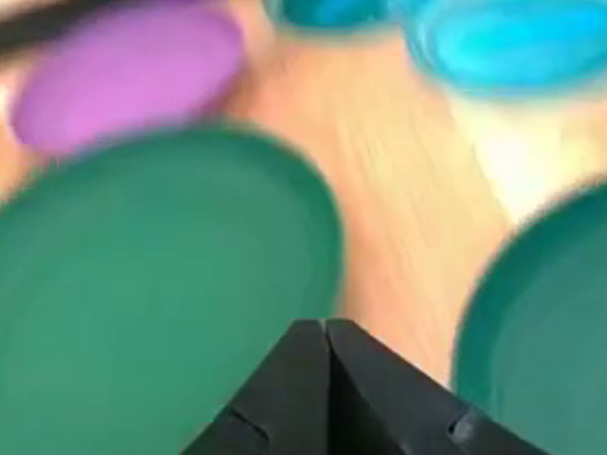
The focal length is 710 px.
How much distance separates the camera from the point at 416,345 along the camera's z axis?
342 mm

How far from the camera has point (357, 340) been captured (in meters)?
0.098

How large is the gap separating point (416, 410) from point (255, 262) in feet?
1.046

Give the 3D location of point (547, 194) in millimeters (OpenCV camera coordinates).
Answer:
(129, -17, 387)

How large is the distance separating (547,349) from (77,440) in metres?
0.223

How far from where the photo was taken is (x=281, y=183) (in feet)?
1.331

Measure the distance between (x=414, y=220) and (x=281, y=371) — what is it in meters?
0.318

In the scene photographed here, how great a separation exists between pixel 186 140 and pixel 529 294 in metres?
0.230

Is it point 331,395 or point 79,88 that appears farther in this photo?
point 79,88

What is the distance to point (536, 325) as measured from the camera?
318 mm

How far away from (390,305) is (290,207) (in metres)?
0.080

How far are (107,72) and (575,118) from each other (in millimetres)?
358

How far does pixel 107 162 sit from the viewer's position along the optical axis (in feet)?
1.487

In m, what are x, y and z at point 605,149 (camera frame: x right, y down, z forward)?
(0.165, -0.043, 0.399)

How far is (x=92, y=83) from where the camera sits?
563mm

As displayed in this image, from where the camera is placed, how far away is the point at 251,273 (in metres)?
0.389

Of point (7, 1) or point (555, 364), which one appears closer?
point (555, 364)

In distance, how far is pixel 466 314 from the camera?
0.994 ft

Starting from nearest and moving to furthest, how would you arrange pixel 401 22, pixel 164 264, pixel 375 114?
pixel 164 264 < pixel 375 114 < pixel 401 22

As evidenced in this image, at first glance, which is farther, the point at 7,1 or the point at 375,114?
the point at 7,1

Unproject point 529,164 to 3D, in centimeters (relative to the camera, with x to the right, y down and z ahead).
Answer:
(12.5, -3.5, 40.5)

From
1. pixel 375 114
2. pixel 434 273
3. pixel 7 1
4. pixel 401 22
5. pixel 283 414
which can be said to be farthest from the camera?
pixel 7 1

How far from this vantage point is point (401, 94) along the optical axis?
47.5 cm
